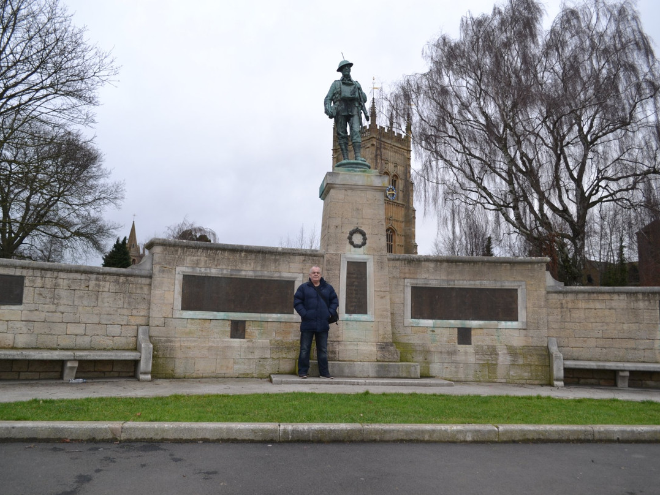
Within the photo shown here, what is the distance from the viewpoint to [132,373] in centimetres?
994

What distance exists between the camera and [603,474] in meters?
4.81

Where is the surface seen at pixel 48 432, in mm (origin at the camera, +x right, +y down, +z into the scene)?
(-2681, 1757, 5260)

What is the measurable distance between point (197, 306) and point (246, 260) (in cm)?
127

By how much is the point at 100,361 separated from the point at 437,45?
56.4ft

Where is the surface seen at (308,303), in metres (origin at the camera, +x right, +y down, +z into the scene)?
(-0.37, 0.98, 9.66)

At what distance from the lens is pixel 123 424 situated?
542 cm

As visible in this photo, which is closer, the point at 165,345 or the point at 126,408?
the point at 126,408

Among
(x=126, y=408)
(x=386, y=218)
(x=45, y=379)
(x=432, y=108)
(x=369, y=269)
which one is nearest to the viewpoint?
(x=126, y=408)

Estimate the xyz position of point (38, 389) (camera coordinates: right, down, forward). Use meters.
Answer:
(-4.32, 2.10, 8.20)

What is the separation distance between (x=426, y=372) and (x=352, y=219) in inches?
134

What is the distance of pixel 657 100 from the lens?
58.7ft

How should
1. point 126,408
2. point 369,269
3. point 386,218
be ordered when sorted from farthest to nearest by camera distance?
1. point 386,218
2. point 369,269
3. point 126,408

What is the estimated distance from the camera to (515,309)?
11.4m

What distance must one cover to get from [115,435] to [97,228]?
24.2 m

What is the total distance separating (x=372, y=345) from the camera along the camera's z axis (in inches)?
421

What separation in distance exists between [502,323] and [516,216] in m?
8.91

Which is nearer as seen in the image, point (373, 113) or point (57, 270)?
point (57, 270)

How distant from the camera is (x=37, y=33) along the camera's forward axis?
54.0 feet

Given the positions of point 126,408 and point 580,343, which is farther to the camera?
point 580,343

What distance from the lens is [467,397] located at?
8235mm

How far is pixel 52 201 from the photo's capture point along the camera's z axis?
78.8ft

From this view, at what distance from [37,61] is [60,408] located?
1428 cm
